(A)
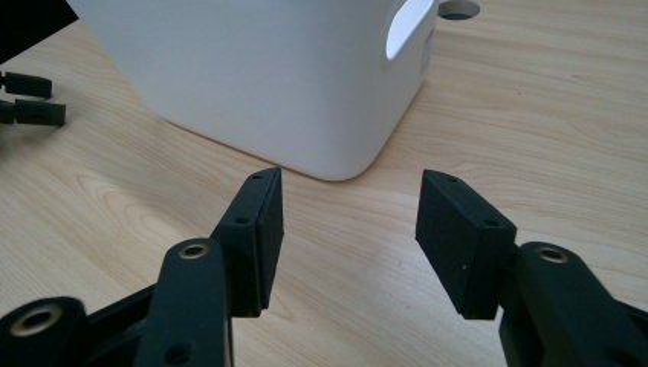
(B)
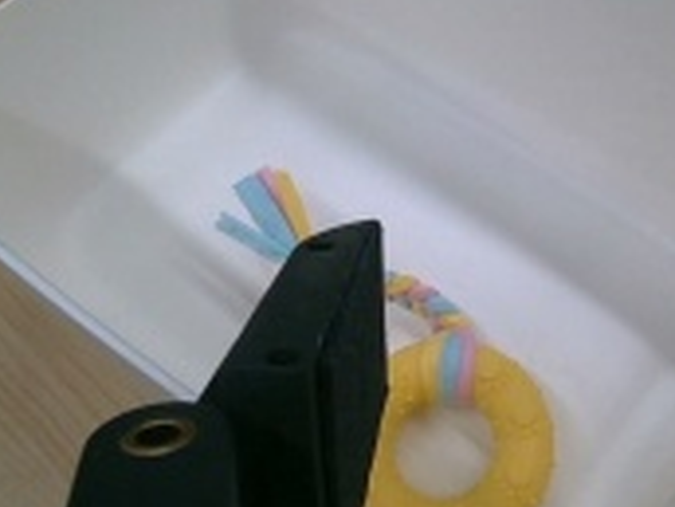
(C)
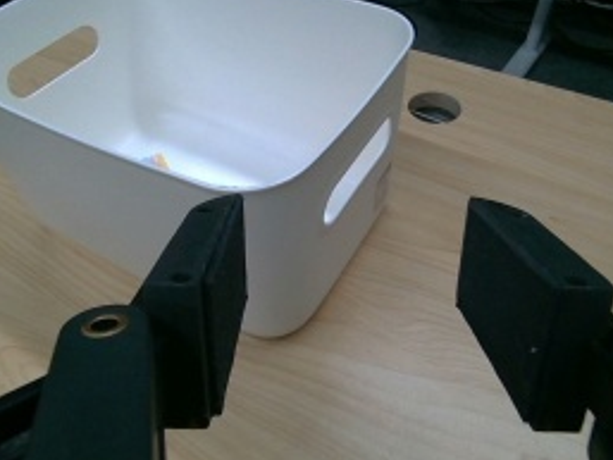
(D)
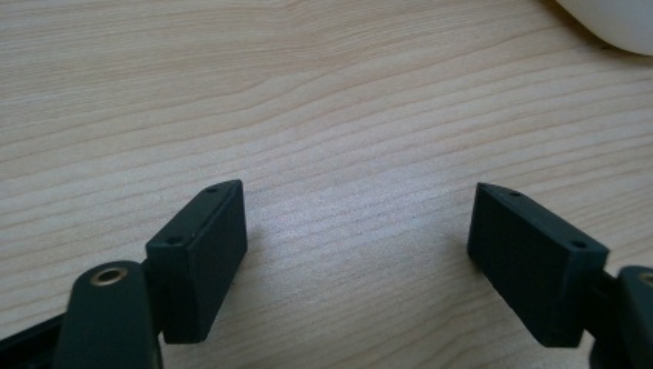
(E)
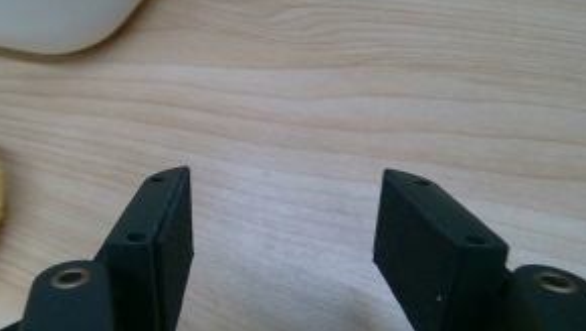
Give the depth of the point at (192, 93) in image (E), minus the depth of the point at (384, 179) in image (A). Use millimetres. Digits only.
-84
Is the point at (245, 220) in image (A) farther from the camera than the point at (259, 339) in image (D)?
No
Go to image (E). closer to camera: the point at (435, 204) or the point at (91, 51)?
point at (435, 204)
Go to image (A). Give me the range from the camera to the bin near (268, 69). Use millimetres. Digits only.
179
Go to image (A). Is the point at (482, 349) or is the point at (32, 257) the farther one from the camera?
point at (32, 257)
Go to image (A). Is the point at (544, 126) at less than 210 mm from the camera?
No
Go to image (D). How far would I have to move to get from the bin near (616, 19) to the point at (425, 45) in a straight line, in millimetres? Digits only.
95
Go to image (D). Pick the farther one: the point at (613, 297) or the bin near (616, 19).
bin near (616, 19)
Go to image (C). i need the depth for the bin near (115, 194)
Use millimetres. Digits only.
274
